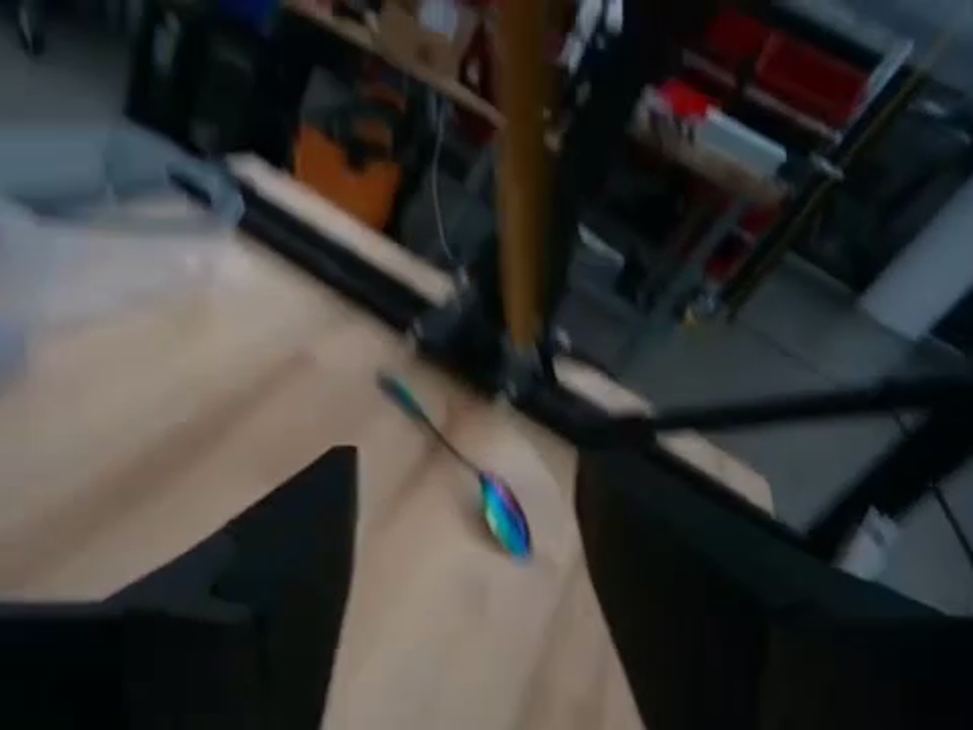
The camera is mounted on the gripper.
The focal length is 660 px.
sideways offset of the rainbow spoon at (501, 507) from fingertips: 2.1in to the right
the rainbow spoon at (501, 507) distance along gripper axis: 13.4in
